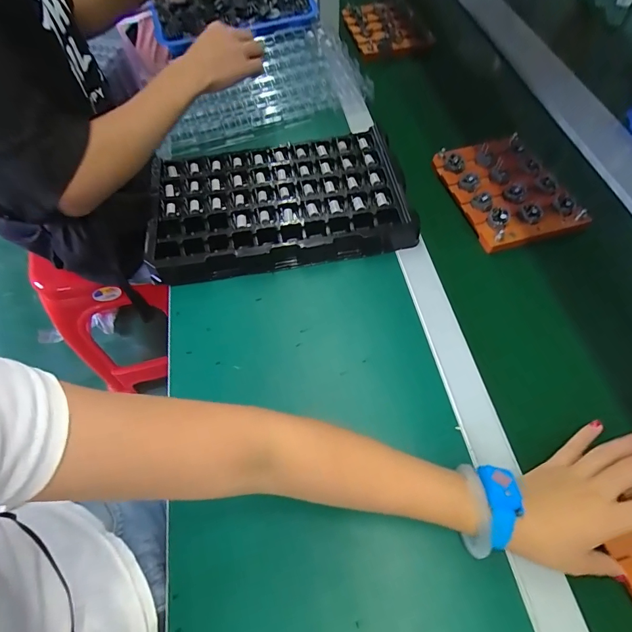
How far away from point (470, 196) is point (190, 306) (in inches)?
15.96

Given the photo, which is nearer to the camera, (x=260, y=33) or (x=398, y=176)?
(x=398, y=176)

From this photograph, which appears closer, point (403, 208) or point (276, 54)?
point (403, 208)

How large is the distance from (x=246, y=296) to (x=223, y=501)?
23.1 centimetres

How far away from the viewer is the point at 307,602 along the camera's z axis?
34.2 centimetres

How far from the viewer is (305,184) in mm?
555

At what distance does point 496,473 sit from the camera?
32.7cm

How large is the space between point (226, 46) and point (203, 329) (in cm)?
37.4

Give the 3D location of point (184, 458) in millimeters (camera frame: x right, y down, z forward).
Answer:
(-79, 86, 240)

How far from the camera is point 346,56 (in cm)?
70.6

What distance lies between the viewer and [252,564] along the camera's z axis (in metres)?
0.359

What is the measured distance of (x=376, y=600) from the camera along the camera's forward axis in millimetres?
330

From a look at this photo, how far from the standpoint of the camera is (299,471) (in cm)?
28.2

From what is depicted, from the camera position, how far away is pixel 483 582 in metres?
0.320

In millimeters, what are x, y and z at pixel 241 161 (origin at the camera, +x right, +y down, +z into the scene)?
(-109, -226, 586)

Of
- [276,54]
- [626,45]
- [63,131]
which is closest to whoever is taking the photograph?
[63,131]

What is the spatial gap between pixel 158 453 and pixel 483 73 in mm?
1544

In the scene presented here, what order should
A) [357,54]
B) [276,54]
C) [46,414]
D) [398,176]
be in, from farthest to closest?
[357,54] > [276,54] > [398,176] > [46,414]

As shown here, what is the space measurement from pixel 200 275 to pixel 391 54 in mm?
595

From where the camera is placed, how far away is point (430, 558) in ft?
1.092

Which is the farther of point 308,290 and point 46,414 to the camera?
point 308,290

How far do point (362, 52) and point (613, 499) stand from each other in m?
0.794

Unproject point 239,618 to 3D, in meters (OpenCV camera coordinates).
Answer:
(-0.065, 0.257, 0.339)
